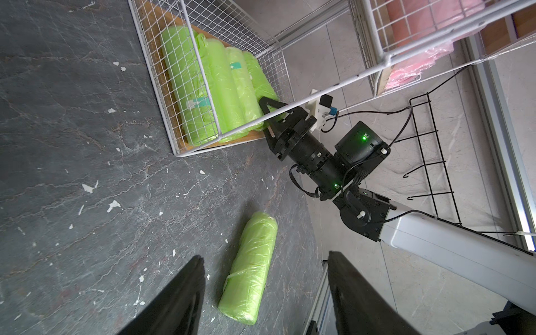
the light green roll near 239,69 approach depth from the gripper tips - 28.3 cm
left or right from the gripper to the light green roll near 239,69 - left
